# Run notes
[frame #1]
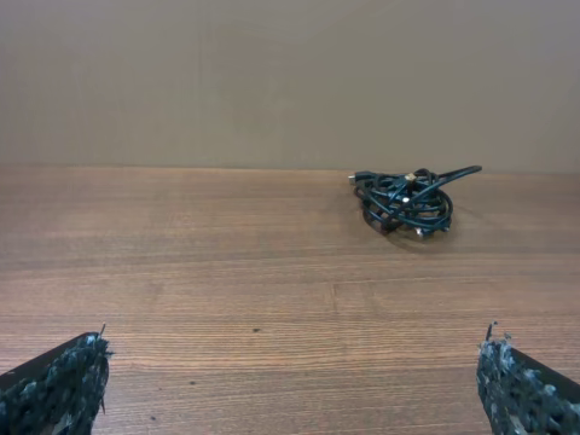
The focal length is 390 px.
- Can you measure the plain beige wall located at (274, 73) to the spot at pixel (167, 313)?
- 14.4 inches
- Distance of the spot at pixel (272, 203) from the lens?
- 20.4 inches
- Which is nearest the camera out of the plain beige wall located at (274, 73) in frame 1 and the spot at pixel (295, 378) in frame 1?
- the spot at pixel (295, 378) in frame 1
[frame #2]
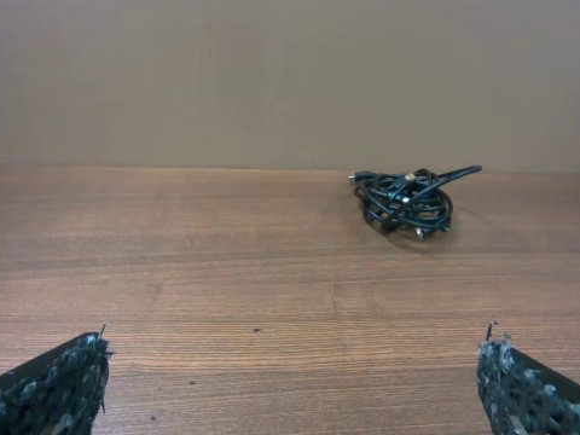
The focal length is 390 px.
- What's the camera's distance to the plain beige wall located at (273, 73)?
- 21.7 inches
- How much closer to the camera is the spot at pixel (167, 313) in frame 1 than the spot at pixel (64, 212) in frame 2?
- 5.5 inches
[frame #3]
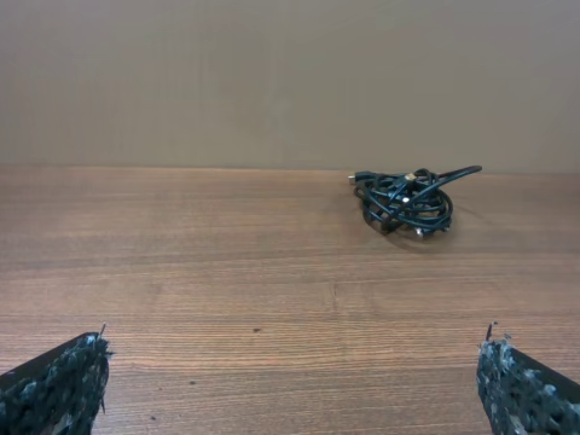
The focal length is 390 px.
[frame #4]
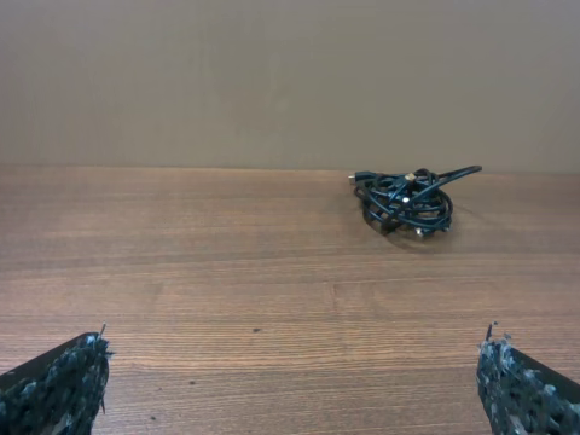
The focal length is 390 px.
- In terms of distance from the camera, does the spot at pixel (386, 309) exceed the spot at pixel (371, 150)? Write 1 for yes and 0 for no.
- 0
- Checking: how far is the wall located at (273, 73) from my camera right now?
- 21.7 inches
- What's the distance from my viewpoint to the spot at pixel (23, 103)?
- 21.6 inches
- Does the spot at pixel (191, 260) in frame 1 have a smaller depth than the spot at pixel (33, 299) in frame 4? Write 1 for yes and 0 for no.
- 0
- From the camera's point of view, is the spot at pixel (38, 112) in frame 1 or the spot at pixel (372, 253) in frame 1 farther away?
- the spot at pixel (38, 112) in frame 1
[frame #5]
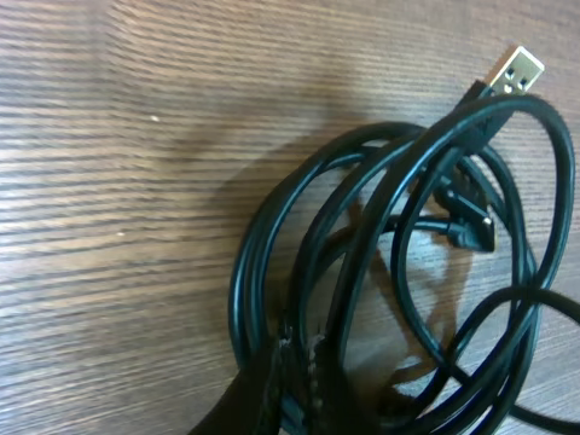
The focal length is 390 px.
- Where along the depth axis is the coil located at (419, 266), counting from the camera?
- 6.2 inches
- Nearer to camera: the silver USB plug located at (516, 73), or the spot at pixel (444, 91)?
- the silver USB plug located at (516, 73)
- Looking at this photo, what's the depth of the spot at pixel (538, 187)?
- 7.4 inches
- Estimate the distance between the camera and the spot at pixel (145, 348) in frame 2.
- 12.0 inches
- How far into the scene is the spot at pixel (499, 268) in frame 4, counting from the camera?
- 16.3 inches
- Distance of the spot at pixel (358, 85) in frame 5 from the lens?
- 5.4 inches
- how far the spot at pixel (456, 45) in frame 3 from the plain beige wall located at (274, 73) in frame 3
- 10.3 inches
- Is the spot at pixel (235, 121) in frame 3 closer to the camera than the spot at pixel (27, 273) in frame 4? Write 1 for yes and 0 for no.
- 0
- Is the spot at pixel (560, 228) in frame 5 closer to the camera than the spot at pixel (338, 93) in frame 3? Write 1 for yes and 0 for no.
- 1
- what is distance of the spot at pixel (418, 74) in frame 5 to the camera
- 5.8 inches
